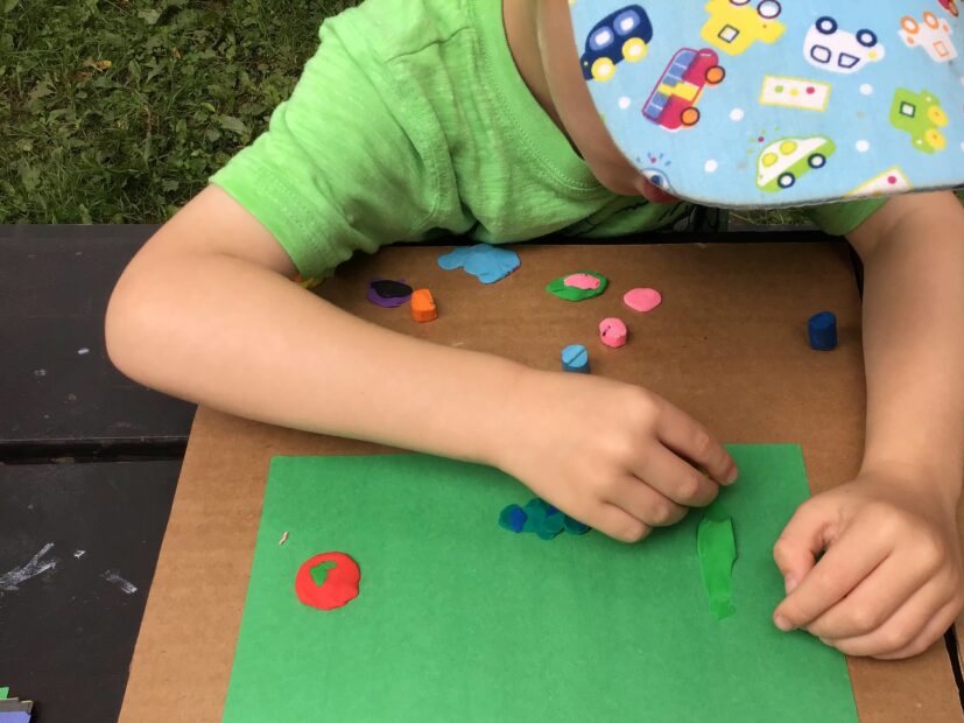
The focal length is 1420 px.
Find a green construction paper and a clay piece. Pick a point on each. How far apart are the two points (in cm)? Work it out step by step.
Green construction paper: at (520, 651), depth ~ 64.0 cm
Clay piece: at (539, 519), depth ~ 68.2 cm
Gap across the image ~ 5.8 cm
Depth gap = 68.2 - 64.0 = 4.2 cm
Total distance = sqrt(gap across the image**2 + depth gap**2) = sqrt(5.8**2 + 4.2**2) = 7.2 cm
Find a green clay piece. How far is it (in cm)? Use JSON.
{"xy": [717, 559], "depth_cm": 67.3}
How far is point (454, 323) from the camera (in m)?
0.758
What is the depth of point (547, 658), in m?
0.639
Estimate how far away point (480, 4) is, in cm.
72.5
